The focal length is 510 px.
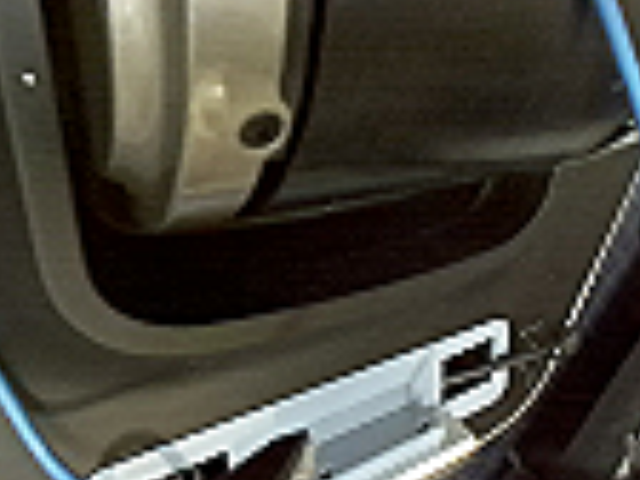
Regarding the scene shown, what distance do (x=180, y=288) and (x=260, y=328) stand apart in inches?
1.20

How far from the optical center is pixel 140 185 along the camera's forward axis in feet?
0.365

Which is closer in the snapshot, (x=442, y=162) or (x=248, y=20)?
(x=248, y=20)

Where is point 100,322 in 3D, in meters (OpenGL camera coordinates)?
(-0.058, -0.022, -0.142)

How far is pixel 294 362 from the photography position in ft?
0.670

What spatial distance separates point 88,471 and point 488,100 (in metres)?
0.170

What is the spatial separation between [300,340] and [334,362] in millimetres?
24

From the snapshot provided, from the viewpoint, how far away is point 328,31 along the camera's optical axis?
8.5 centimetres

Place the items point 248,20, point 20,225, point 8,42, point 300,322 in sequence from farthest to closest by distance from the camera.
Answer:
point 300,322, point 20,225, point 8,42, point 248,20

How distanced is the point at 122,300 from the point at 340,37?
0.340ft

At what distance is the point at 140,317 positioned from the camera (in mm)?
150

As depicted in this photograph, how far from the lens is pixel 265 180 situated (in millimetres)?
110

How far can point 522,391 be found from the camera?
0.970 ft

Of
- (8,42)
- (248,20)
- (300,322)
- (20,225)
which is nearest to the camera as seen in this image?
(248,20)

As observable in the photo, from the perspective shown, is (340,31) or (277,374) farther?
(277,374)

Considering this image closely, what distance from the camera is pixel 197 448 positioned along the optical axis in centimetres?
19.3

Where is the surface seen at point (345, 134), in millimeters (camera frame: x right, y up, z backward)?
(5, 21, -101)

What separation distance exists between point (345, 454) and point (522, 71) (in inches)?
6.43

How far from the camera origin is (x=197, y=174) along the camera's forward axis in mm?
95

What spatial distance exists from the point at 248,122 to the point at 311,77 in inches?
0.52

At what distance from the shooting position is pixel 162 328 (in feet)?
0.496

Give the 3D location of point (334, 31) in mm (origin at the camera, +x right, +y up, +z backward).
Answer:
(3, 34, -85)

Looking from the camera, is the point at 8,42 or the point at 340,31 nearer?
the point at 340,31
